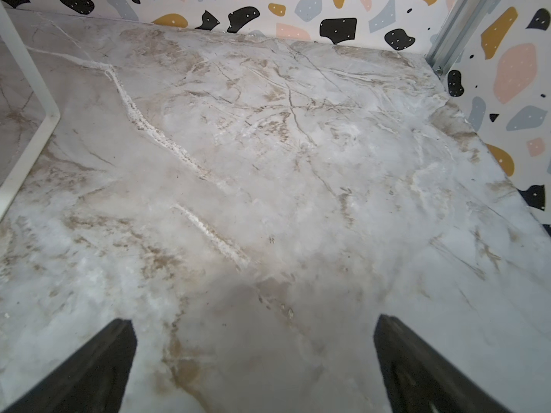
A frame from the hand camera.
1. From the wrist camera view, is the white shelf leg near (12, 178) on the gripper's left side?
yes
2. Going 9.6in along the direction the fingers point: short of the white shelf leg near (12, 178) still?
no
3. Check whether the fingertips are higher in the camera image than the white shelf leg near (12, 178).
no
